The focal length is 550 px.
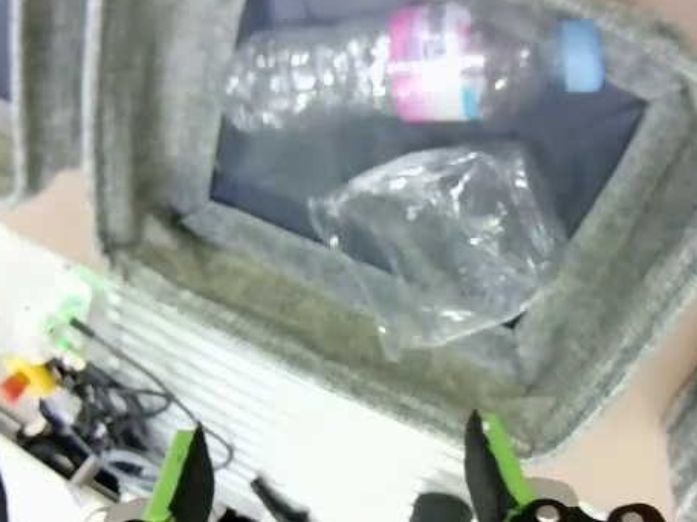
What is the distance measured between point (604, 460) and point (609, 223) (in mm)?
193

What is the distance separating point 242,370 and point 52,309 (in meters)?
0.25

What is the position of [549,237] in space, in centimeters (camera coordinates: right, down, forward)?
(10.1, -1.3, 27.0)

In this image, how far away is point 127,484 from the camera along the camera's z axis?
2.736 feet

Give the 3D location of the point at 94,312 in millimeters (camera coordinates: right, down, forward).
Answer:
(-323, 62, 661)

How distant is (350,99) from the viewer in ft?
0.77

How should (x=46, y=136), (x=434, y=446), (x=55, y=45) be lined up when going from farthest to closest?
(x=434, y=446) > (x=46, y=136) > (x=55, y=45)

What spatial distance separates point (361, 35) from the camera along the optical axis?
234 mm

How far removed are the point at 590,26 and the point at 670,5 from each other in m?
0.05

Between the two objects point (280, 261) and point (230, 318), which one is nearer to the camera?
point (230, 318)

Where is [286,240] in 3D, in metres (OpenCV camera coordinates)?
(-0.038, -0.013, 0.344)

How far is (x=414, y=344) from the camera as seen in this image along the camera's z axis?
0.34 m

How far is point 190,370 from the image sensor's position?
0.67 meters

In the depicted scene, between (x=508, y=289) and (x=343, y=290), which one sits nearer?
(x=508, y=289)

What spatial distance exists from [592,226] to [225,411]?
0.54m

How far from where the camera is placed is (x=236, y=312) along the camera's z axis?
12.50 inches

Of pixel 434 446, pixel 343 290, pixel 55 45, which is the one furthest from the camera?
pixel 434 446

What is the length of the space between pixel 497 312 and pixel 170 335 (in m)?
0.46

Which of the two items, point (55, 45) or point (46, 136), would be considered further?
point (46, 136)

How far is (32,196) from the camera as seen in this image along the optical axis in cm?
29.6

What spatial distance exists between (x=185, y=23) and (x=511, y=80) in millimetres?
171

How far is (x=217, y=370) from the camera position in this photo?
648 millimetres

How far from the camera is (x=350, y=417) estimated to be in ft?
2.04
